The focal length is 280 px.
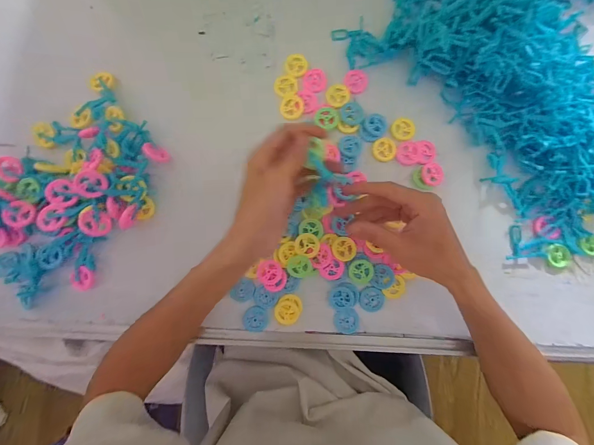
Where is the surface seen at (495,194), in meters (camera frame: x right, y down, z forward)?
(0.250, -0.036, 0.349)

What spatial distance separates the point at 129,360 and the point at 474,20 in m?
0.50

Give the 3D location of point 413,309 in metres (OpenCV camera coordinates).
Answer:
(0.161, 0.120, 0.382)

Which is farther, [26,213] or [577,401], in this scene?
[577,401]

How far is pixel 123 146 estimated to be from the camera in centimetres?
32.4

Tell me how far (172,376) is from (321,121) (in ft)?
1.95

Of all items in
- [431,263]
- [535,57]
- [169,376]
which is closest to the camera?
[431,263]

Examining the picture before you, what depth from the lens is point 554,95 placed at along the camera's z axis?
1.027 feet

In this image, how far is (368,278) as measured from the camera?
1.110 ft

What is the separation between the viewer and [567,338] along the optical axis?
344 millimetres

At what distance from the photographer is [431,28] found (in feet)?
1.02

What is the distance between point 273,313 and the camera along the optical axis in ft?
1.10

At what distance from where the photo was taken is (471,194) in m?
0.36

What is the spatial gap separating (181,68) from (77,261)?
274 mm

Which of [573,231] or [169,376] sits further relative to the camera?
[169,376]

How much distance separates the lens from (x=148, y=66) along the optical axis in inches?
13.79

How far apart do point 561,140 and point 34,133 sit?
0.62 meters

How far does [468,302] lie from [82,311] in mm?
430

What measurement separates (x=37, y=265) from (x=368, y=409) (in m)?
0.44

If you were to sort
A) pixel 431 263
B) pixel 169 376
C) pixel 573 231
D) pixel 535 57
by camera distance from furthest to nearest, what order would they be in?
pixel 169 376, pixel 573 231, pixel 535 57, pixel 431 263

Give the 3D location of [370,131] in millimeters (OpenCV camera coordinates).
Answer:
(93, -114, 349)

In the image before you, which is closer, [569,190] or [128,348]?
[128,348]

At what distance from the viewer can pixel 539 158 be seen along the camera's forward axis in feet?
1.13
